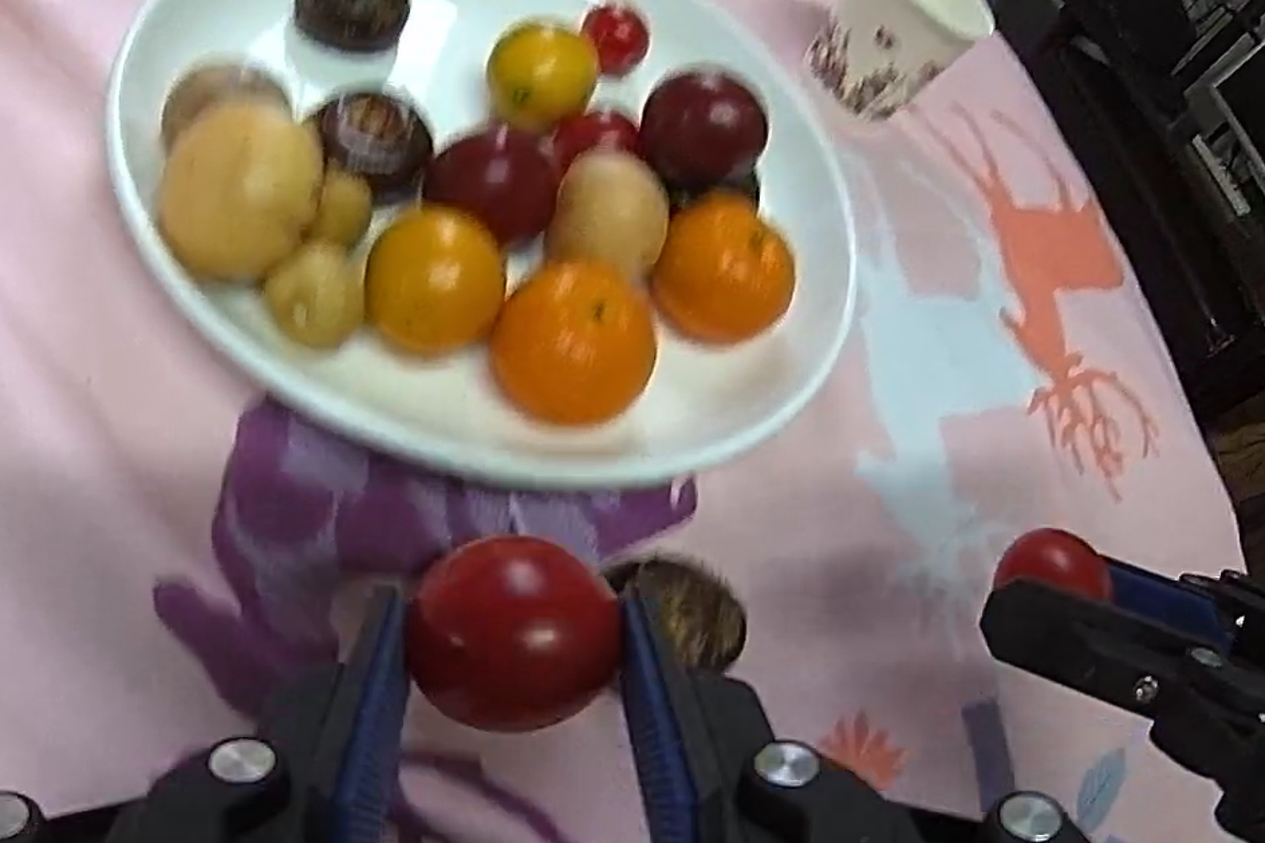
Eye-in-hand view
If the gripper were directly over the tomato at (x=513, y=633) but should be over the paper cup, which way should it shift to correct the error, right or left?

right

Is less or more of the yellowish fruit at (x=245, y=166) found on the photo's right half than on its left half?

less

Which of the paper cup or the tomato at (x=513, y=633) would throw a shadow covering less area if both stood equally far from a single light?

the tomato

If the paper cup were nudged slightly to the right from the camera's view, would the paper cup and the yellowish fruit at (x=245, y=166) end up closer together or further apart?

further apart

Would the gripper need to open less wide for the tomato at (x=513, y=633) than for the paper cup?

yes

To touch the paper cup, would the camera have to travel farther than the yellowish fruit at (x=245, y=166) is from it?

yes

